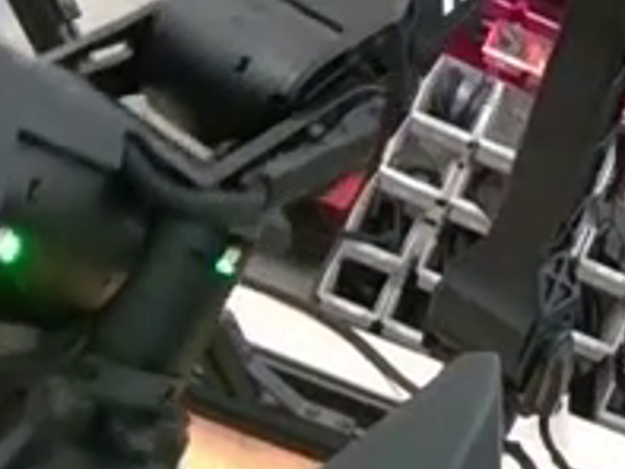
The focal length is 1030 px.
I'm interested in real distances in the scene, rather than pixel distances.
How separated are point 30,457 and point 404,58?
0.546 feet

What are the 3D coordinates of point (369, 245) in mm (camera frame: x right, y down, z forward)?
(138, 25, 2352)

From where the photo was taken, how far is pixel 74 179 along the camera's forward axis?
283mm

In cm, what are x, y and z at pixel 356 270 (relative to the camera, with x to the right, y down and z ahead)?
(11.2, 8.4, 239.8)

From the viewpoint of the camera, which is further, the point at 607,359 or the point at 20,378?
the point at 607,359

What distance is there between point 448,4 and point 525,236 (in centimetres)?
22.7

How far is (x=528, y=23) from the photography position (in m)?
2.230

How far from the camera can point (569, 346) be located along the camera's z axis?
595 mm

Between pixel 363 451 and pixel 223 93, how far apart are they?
0.815 ft

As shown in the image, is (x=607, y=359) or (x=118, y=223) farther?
(x=607, y=359)

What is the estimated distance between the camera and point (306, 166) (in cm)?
31.4

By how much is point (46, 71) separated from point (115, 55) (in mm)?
65

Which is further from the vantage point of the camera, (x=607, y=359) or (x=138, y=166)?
(x=607, y=359)

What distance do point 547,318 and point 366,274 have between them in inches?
71.80

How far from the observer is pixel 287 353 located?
2.418ft

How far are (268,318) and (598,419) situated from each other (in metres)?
1.719

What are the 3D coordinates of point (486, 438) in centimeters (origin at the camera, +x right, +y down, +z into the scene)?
(1.5, 1.7, 8.4)

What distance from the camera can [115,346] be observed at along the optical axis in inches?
12.27

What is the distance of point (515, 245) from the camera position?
0.562 meters

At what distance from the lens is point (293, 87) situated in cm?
31.2

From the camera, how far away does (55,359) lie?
31.1cm
